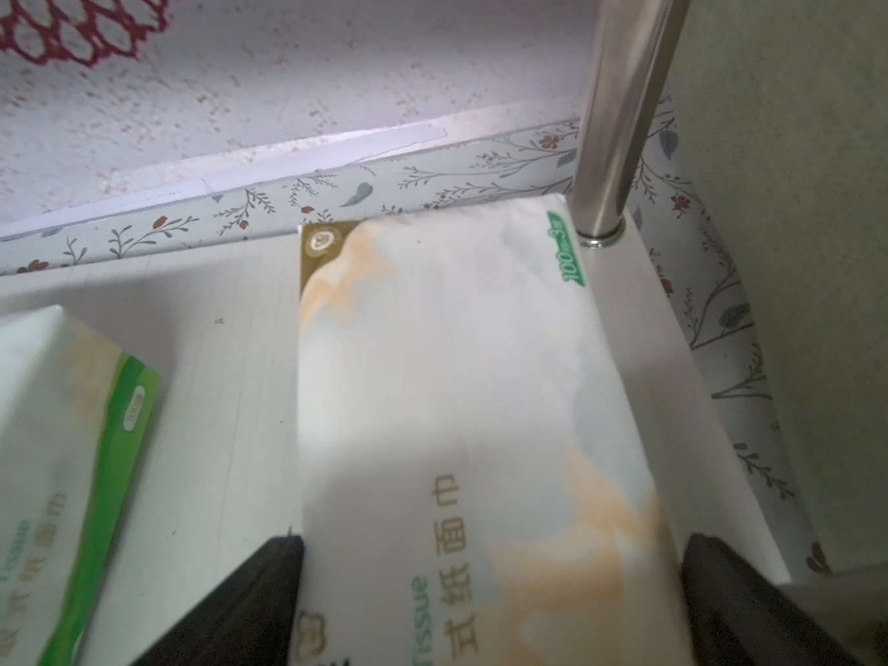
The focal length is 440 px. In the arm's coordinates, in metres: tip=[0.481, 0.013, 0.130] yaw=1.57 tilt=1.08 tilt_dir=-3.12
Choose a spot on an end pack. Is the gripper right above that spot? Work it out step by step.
End pack: at (469, 441)
Going straight down, the gripper lands at: (495, 566)
Gap right in the image ≈ -0.005 m
Gap up in the image ≈ 0.022 m
Image right, in the arm's axes = (cos(yaw), sin(yaw)) = (cos(1.57), sin(1.57)) = (0.001, 1.000)
Image up, in the arm's axes = (-sin(yaw), cos(yaw)) = (-1.000, 0.001)
Move = gap right * image right + gap up * image up = -0.005 * (0.001, 1.000) + 0.022 * (-1.000, 0.001) = (-0.022, -0.005) m
New position = tip + move = (0.481, 0.013) + (-0.022, -0.005) = (0.459, 0.008) m
Distance to move = sqrt((-0.022)^2 + (-0.005)^2) = 0.023 m
Lined up (within 0.02 m)? 0.023 >= 0.02, so no
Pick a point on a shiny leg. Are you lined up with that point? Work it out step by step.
Shiny leg: at (624, 69)
Going straight down, the gripper lands at: (495, 566)
Gap right in the image ≈ 0.045 m
Gap up in the image ≈ 0.136 m
Image right, in the arm's axes = (cos(yaw), sin(yaw)) = (cos(1.57), sin(1.57)) = (0.001, 1.000)
Image up, in the arm's axes = (-sin(yaw), cos(yaw)) = (-1.000, 0.001)
Move = gap right * image right + gap up * image up = 0.045 * (0.001, 1.000) + 0.136 * (-1.000, 0.001) = (-0.136, 0.045) m
New position = tip + move = (0.481, 0.013) + (-0.136, 0.045) = (0.345, 0.058) m
Distance to move = sqrt((-0.136)^2 + 0.045^2) = 0.143 m
Lined up (within 0.02 m)? 0.143 >= 0.02, so no
